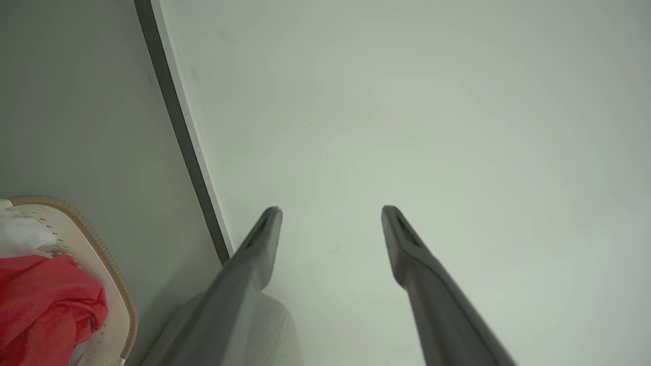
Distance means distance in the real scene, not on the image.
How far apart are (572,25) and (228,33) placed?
72.1 cm

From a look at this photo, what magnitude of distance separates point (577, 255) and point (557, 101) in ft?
1.676

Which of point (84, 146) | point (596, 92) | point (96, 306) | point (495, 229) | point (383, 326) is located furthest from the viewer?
point (383, 326)

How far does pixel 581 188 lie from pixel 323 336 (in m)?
1.062

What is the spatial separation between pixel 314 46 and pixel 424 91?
0.269 m

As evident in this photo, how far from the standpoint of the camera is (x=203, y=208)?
31.47 inches

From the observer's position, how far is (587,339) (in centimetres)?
91.0

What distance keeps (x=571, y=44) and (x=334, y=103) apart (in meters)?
0.508

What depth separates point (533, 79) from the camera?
52.3cm

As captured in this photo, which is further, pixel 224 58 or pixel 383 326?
pixel 383 326

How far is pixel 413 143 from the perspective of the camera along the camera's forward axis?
0.628 metres

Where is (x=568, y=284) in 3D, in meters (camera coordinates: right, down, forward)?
(0.812, 0.306, 0.791)

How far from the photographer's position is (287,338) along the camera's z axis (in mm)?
626

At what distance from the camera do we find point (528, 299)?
2.779 feet

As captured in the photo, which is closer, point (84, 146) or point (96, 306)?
point (96, 306)

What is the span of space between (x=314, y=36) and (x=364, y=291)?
82.4 cm

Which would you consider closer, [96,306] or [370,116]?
[96,306]

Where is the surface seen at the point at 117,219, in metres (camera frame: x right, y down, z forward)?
(-0.445, 0.055, 0.515)

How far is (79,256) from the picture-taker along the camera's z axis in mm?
342

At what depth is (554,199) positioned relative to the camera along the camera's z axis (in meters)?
0.655

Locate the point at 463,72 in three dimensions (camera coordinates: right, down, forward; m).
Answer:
(0.303, -0.267, 0.536)

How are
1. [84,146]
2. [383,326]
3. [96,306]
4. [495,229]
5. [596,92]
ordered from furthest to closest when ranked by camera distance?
[383,326], [495,229], [596,92], [84,146], [96,306]

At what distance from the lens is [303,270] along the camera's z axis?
90.2cm
